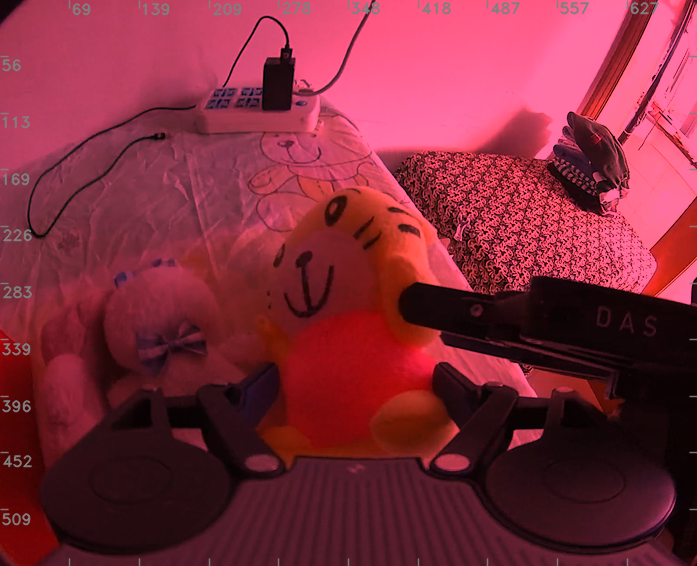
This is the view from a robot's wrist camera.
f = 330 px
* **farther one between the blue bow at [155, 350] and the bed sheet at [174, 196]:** the bed sheet
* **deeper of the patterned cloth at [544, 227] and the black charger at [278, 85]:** the patterned cloth
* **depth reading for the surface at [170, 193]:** 0.294 m
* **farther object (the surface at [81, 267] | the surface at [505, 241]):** the surface at [505, 241]
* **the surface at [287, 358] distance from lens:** 0.181 m
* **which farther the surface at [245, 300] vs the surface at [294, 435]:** the surface at [245, 300]
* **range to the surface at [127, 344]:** 0.141 m
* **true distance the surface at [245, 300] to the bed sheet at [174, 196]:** 0.157 m
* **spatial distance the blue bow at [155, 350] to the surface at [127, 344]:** 0.018 m
